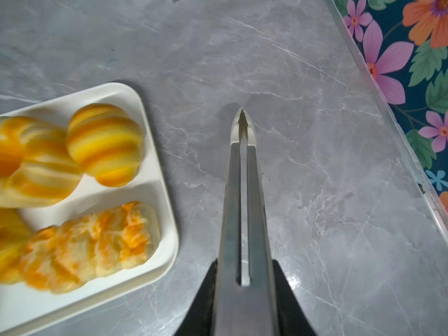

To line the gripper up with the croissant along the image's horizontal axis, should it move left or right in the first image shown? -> left
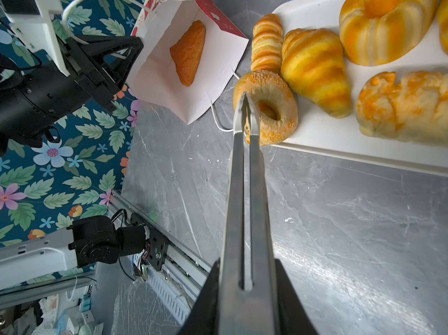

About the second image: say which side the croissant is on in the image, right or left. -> right
